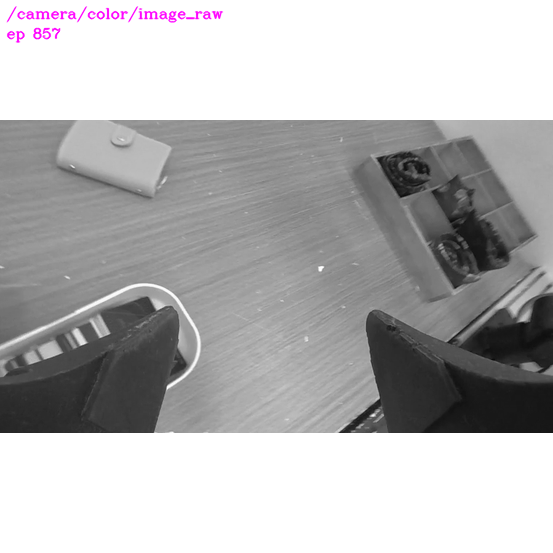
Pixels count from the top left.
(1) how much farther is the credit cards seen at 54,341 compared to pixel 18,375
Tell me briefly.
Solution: Something like 20.1 cm.
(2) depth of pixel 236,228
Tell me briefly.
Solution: Approximately 41.6 cm.
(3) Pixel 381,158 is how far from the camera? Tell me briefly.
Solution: About 51.8 cm.
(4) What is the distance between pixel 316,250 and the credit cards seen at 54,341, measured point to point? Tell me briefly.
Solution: Roughly 32.7 cm.
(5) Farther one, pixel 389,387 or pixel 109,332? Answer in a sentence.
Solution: Pixel 109,332 is the farther one.
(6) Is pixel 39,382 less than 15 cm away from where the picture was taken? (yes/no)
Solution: Yes
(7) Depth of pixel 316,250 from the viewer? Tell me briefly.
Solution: 45.8 cm or so.
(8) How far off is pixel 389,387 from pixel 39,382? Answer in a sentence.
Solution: I'd say 10.6 cm.
